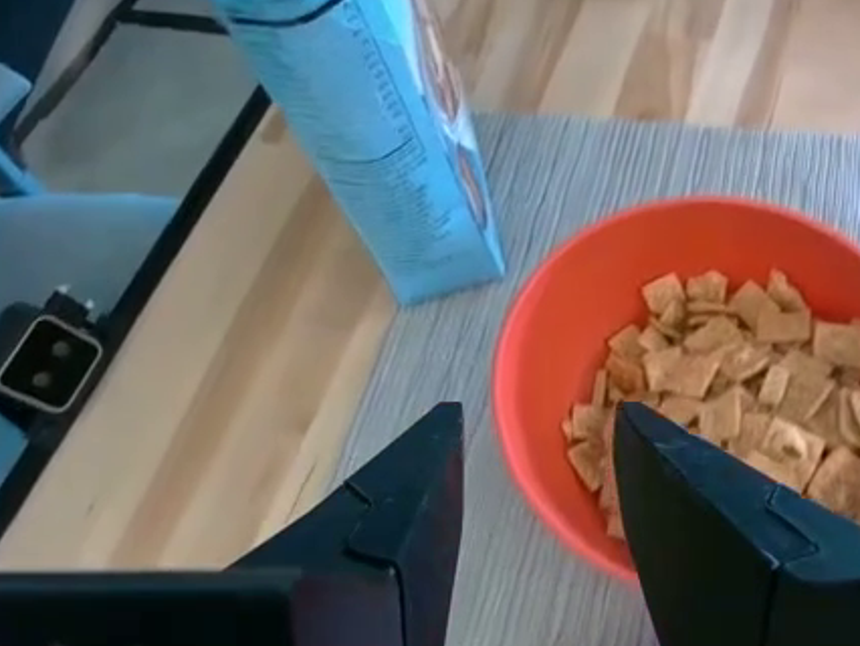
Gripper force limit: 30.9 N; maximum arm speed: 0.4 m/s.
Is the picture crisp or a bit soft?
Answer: A bit soft and blurry
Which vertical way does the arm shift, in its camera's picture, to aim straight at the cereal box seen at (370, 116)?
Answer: up
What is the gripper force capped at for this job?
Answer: The gripper force is capped at 30.9 N.
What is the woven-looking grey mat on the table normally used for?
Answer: It is normally used to protect the table under dishes and food.
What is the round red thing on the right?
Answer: A bowl
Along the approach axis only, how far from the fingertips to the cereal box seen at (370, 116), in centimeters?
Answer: around 13.6 centimeters
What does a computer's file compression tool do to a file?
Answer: Makes it take up less space
